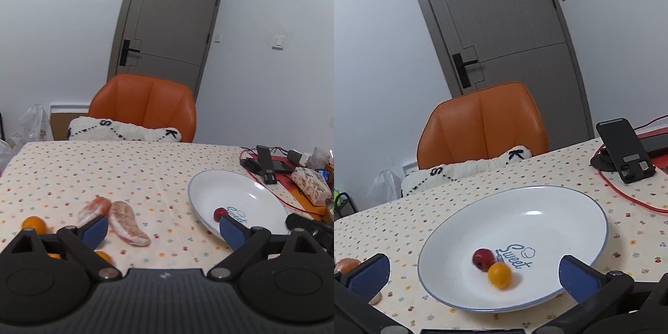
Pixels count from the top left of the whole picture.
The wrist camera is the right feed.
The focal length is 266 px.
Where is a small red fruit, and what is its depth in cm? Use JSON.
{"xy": [482, 258], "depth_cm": 28.4}
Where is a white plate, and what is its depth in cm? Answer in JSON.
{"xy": [536, 214], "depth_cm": 33.9}
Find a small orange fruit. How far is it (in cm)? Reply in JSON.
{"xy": [499, 275], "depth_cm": 25.4}
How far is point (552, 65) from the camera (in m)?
1.58
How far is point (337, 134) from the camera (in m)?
1.76
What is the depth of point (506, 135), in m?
0.84
